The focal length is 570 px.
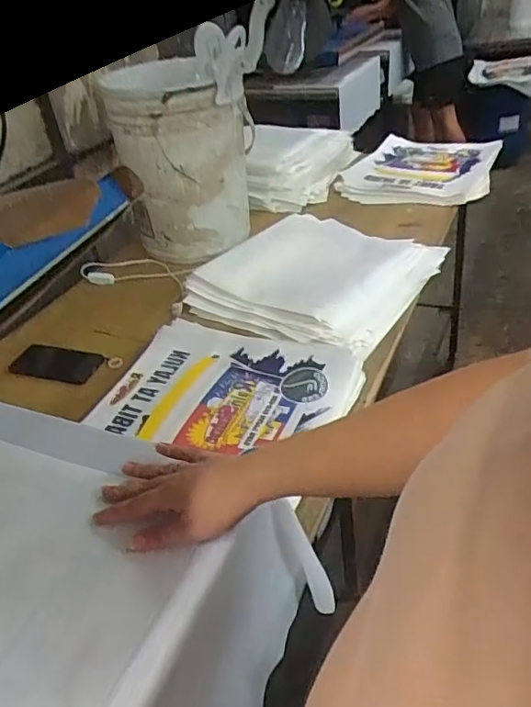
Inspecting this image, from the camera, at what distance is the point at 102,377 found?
0.968 meters

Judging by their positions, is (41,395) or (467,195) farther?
(467,195)

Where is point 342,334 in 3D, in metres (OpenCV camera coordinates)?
(0.130, -0.032, 0.961)

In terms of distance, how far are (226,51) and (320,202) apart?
512 mm

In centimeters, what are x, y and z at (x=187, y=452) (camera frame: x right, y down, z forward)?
(-7.7, 9.7, 55.8)

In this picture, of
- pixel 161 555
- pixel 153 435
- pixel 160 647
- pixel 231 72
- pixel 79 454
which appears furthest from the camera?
pixel 231 72

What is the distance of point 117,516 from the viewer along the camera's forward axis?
0.514 meters

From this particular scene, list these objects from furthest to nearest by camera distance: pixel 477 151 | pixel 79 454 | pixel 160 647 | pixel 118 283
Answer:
pixel 477 151 > pixel 118 283 > pixel 79 454 > pixel 160 647

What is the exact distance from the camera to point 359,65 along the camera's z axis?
2.012 metres

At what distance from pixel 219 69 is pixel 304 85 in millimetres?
915

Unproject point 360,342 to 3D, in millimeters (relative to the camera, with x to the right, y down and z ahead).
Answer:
(163, -20, 966)

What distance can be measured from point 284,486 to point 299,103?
177.4cm

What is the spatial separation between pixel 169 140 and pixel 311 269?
1.198 ft

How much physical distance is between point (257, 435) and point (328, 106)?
1.600m

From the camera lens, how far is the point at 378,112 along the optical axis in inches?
94.83

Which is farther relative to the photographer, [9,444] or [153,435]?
[153,435]

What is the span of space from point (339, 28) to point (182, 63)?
884 millimetres

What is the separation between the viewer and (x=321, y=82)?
1854 mm

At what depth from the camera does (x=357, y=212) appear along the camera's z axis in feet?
4.944

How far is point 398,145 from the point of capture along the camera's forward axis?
1.645 metres

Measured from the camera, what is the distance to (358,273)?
1119 mm

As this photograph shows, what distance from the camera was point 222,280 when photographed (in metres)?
1.096

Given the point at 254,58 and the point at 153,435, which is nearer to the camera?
the point at 153,435
